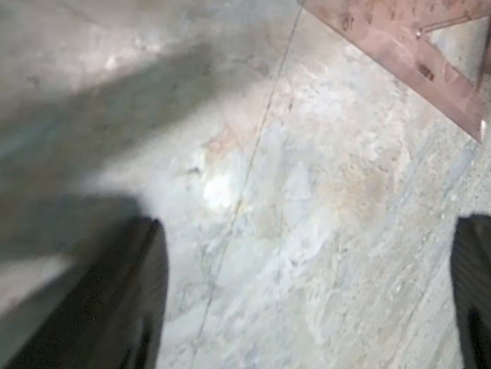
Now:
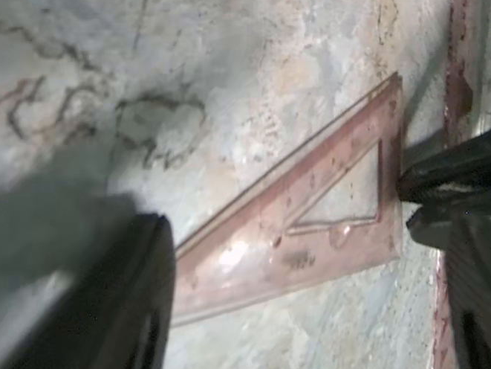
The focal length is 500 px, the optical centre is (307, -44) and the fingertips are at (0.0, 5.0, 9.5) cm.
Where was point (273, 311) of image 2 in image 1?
[394, 117]
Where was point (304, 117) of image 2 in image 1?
out of view
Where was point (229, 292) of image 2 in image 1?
[379, 50]
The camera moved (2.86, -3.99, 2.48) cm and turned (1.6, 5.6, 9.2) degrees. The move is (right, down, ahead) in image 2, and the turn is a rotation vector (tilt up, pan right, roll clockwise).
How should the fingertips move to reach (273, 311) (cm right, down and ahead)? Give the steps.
In image 1: (394, 117)
Lens distortion: small
Corrected for the turn = (394, 117) rotated by (-1.6, -5.6, -9.2) degrees = (371, 118)
Disparity in y = 118 - 311 = -193 px
Pixels from centre = 118 - (-44) = 162 px
Depth = (focal length × move down - pixels from centre × move ahead) / disparity = (500 × (-3.99) - 162 × 2.48) / (-193) = (-1995 - 401.76) / (-193) = -2396.76 / (-193) = 12.4 cm
Right of the camera ≈ -0.8 cm
Down from the camera ≈ 8.2 cm
From the fingertips = (right, down, depth) - fingertips = (-0.8, 8.2, 12.4) - (0.0, 5.0, 9.5) = (-0.8, 3.2, 2.9) cm
Between the fingers? no
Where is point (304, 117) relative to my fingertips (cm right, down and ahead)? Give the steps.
In image 1: out of view, so can't triangulate
Depth by eye ≈ 13.5 cm
Right of the camera ≈ -0.1 cm
Down from the camera ≈ 4.1 cm
From the fingertips = (right, down, depth) - fingertips = (-0.1, 4.1, 13.5) - (0.0, 5.0, 9.5) = (-0.1, -0.9, 4.0) cm
Between the fingers? no
